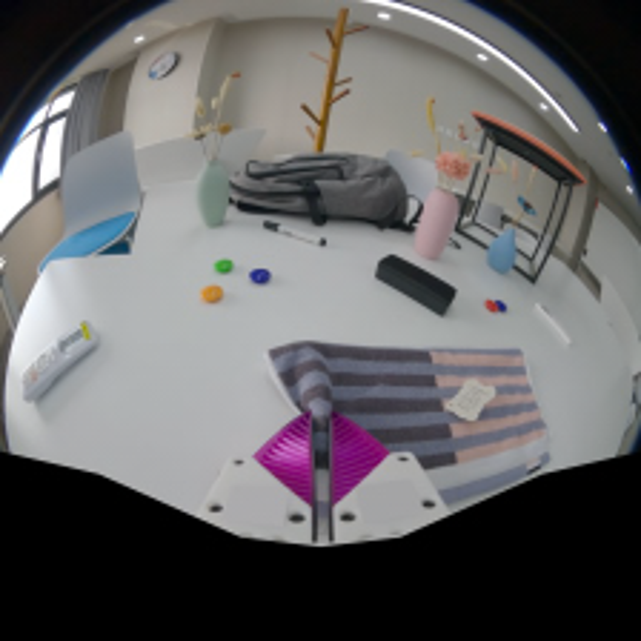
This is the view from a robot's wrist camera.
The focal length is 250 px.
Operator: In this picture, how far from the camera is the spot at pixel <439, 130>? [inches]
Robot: about 71.6 in
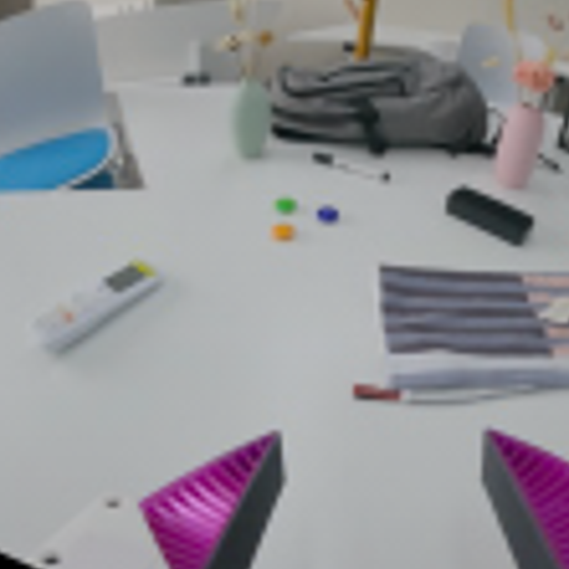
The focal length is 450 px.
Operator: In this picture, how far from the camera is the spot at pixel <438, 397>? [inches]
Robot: about 14.9 in
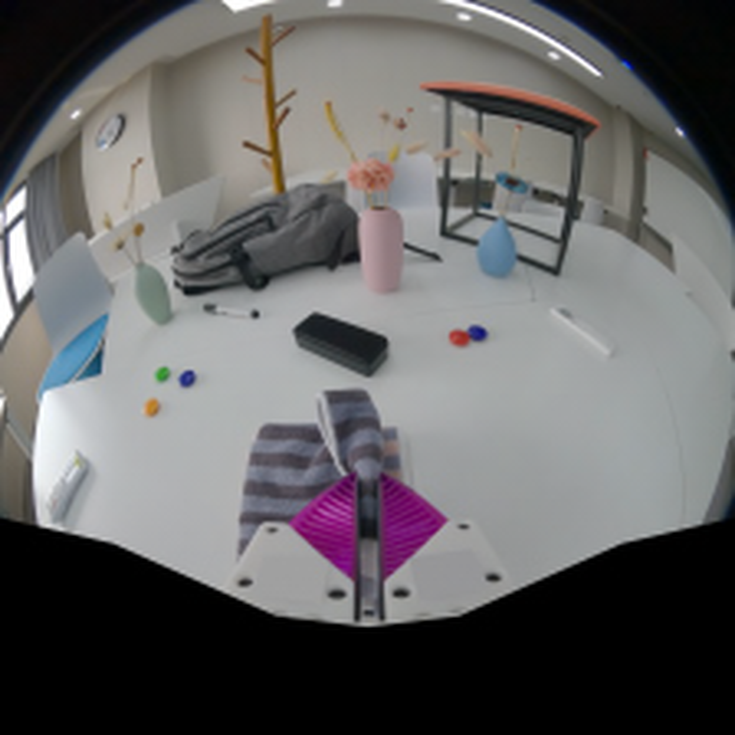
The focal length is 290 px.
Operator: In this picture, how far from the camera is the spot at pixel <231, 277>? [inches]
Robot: about 21.0 in
